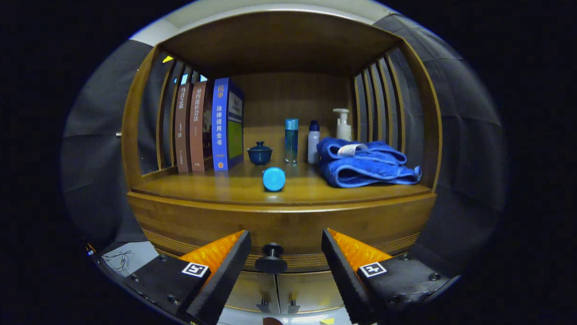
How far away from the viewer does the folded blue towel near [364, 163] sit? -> 22.2 cm.
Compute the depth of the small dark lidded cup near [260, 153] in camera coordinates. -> 40.2 cm.
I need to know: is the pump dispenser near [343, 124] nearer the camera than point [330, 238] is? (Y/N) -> N.
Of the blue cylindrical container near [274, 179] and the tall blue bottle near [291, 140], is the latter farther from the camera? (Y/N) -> Y.
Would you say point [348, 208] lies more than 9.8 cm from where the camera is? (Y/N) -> Y.
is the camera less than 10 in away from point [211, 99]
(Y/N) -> N.
